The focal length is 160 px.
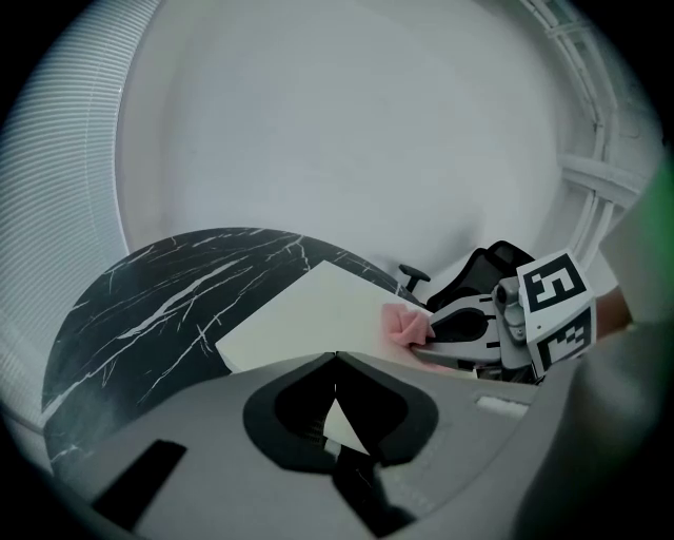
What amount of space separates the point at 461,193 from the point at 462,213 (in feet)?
0.40

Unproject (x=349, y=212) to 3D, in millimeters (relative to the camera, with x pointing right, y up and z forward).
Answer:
(68, 297, 765)

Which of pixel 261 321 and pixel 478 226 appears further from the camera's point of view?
pixel 478 226

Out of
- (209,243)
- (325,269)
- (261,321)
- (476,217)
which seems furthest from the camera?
(476,217)

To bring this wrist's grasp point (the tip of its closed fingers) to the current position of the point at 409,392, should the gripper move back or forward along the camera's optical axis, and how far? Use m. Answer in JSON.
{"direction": "back", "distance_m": 0.059}

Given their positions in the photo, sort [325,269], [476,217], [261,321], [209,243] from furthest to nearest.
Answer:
1. [476,217]
2. [209,243]
3. [325,269]
4. [261,321]

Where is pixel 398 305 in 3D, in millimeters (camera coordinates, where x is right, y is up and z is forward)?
(98, -52, 235)

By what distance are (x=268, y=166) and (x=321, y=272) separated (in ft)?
2.20

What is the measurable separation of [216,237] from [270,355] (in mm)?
417

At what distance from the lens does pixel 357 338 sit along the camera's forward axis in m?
0.19

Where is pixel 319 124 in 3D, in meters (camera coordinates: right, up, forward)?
(-0.070, 0.642, 0.547)

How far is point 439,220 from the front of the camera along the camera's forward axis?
2.592 feet

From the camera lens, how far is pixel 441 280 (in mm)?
1009

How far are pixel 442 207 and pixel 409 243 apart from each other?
280 mm

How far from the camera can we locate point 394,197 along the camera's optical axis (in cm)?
72.9

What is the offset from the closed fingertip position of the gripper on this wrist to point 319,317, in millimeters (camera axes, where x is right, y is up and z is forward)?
(-28, -6, 88)

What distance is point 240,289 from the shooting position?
0.27 meters

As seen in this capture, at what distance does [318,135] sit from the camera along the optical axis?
1.879 feet

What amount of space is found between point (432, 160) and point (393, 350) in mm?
886

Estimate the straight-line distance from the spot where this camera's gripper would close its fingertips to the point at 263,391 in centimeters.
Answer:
7.0

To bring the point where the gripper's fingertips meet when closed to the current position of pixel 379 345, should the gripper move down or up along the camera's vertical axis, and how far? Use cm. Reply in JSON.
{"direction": "down", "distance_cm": 3.9}

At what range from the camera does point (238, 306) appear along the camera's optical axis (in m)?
0.24

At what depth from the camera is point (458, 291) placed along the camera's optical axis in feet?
2.84

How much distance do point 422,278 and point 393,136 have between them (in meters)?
0.75

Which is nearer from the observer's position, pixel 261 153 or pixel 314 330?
pixel 314 330

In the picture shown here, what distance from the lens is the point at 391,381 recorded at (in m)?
0.06
